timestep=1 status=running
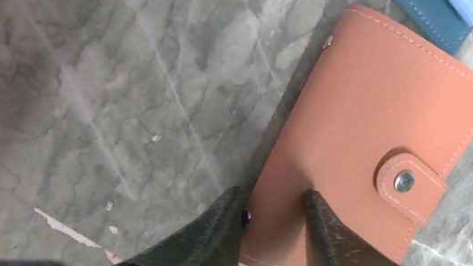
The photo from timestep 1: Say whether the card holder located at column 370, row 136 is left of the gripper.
no
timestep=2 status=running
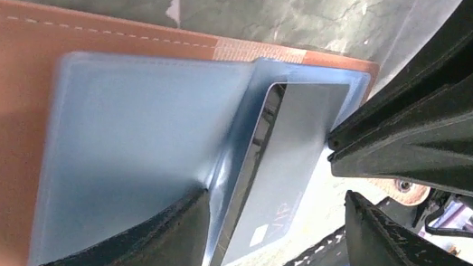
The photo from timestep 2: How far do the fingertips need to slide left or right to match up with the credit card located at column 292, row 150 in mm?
right by 6
